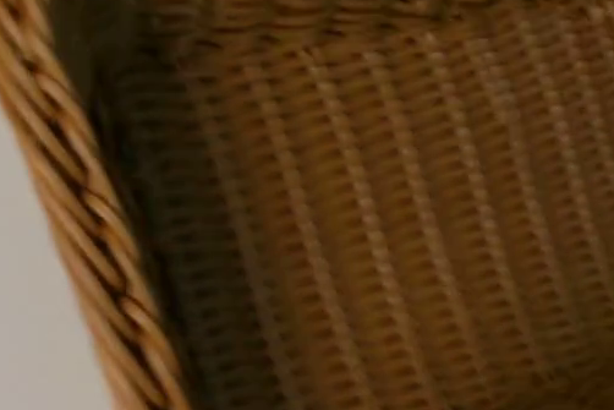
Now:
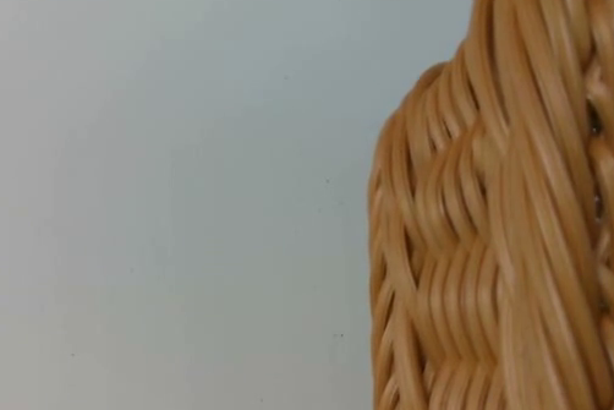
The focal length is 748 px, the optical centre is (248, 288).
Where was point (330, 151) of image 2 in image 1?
out of view
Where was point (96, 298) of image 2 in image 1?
out of view
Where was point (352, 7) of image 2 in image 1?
out of view
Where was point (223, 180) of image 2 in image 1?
out of view
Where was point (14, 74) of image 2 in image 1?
out of view
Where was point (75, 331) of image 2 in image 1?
out of view
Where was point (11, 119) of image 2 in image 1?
out of view
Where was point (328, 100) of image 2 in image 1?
out of view
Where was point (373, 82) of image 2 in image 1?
out of view
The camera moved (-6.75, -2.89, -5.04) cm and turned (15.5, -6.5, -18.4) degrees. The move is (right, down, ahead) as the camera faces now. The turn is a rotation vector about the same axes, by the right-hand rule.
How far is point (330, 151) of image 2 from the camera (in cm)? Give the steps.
Match in image 1: out of view, so can't triangulate
Estimated depth ≈ 30.6 cm
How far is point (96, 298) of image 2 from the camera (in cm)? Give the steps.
Match in image 1: out of view, so can't triangulate
Estimated depth ≈ 25.5 cm
